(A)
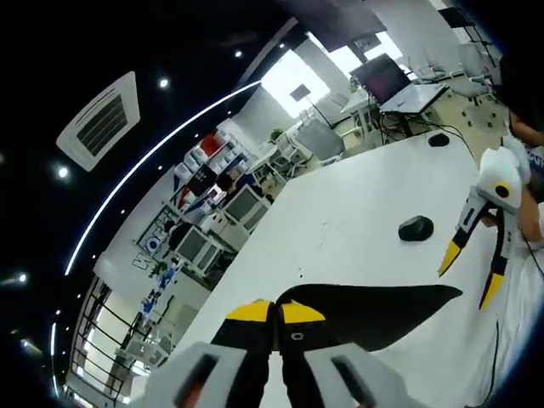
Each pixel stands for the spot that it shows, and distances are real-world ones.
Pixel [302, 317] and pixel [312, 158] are 4.21 m apart.
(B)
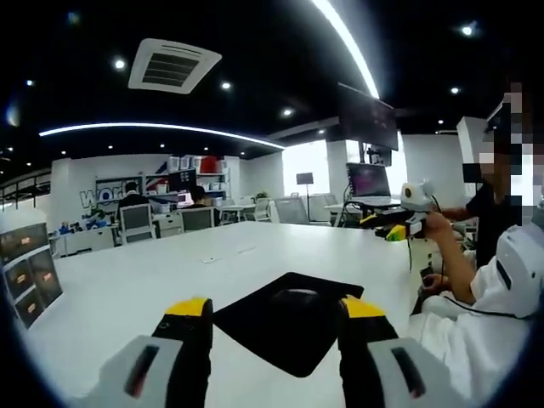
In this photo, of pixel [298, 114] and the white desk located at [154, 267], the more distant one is pixel [298, 114].
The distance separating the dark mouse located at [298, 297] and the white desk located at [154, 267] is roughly 0.49 m.
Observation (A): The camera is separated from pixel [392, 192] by 0.51 m.
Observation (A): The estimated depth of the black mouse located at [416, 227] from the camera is 0.34 m.
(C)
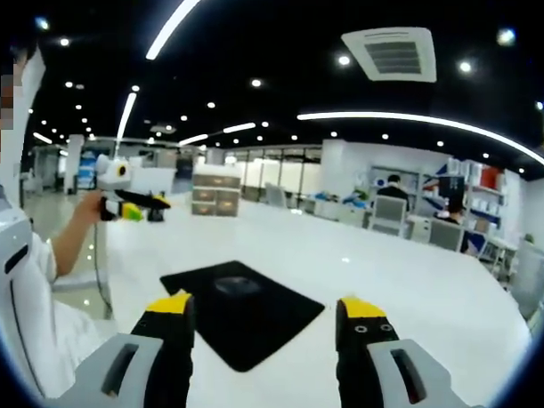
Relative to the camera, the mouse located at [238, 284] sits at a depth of 0.31 m.
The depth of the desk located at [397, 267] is 0.49 m.
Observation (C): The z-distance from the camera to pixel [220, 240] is 0.59 m.
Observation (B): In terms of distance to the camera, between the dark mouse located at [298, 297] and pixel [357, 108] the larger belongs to pixel [357, 108].
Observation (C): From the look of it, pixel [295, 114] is 4.29 m from the camera.
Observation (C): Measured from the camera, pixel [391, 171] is 4.35 m away.
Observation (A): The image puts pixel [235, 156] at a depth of 5.42 m.
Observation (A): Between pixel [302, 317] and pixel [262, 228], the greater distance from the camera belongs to pixel [262, 228].
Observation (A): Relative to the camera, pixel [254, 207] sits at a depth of 2.20 m.
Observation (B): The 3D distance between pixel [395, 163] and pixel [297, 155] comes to 3.15 m.
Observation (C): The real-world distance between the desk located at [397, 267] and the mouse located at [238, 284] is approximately 0.50 m.
